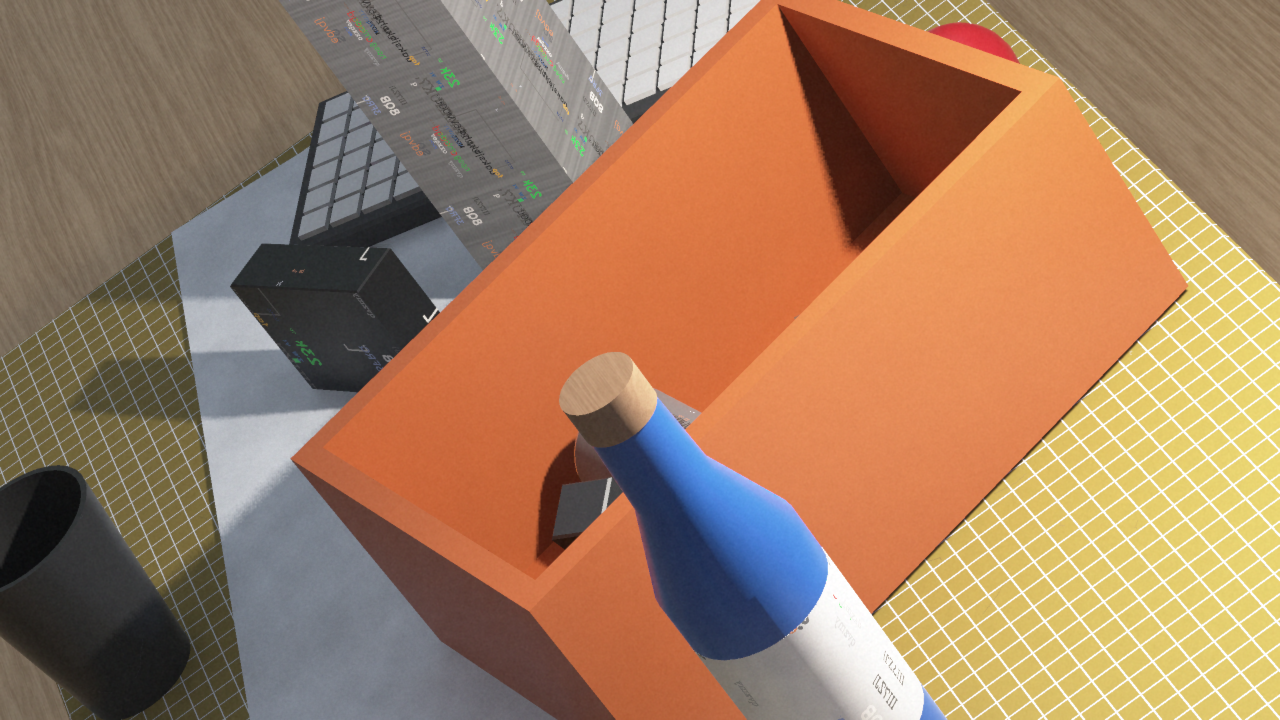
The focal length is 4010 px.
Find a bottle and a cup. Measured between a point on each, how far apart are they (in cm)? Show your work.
Bottle: at (739, 567), depth: about 142.6 cm
Cup: at (83, 597), depth: about 178.6 cm
Offset in the image plane: about 28.5 cm
Depth offset = 178.6 - 142.6 = 36.0 cm
Distance = sqrt(offset in the image plane^2 + depth offset^2) = sqrt(28.5^2 + 36.0^2) = 45.9 cm
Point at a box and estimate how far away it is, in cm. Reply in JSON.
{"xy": [334, 309], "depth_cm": 186.5}
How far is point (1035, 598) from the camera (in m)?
1.567
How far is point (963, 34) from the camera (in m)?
1.772
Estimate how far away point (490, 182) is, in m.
1.861
